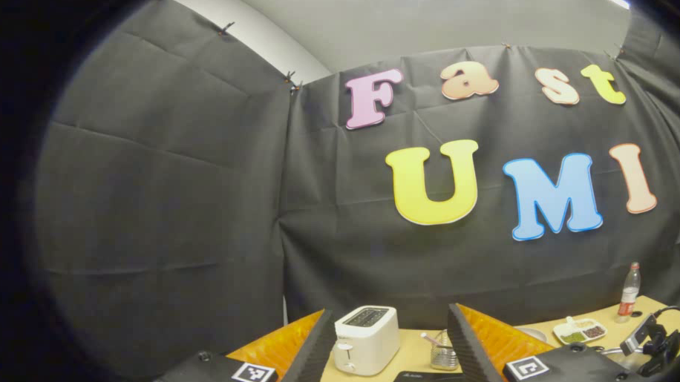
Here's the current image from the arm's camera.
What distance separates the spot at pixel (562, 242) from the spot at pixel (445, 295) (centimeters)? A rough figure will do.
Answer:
That's roughly 49 centimeters.
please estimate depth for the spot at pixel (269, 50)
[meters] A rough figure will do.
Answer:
Roughly 1.87 meters.
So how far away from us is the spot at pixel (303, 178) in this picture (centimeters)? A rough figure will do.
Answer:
I'd estimate 107 centimeters.
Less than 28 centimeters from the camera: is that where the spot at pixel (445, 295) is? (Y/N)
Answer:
N
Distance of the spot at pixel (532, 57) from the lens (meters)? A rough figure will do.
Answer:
The camera is 0.70 meters from the spot at pixel (532, 57).
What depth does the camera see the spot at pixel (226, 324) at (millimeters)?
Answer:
Its depth is about 651 millimeters.
